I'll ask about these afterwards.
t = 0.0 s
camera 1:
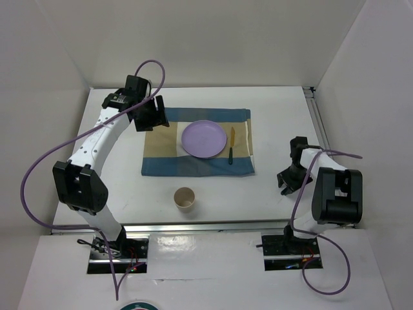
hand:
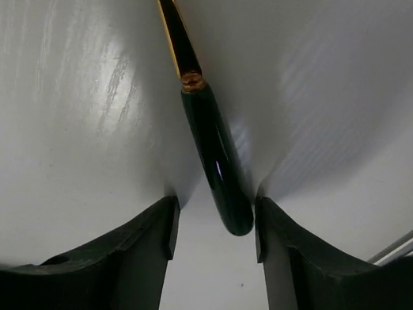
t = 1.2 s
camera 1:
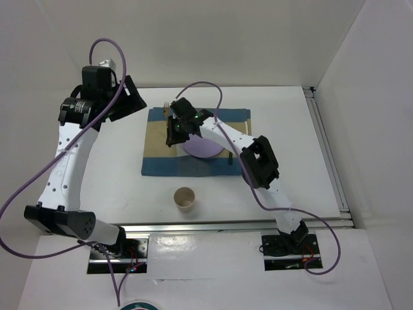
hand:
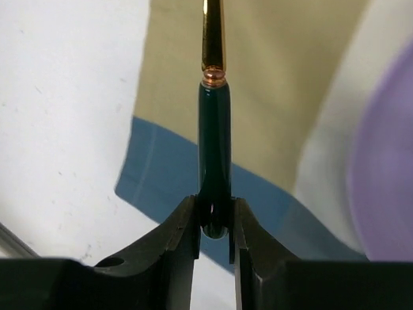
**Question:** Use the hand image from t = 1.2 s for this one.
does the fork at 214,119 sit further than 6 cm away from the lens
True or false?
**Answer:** true

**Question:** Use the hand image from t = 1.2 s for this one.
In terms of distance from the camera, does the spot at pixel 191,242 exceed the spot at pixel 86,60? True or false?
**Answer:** false

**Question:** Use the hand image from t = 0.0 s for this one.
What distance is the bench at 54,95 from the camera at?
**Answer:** Estimated at 11.2 cm.

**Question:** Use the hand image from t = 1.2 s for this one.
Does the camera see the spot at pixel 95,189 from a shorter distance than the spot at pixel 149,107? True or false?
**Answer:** false

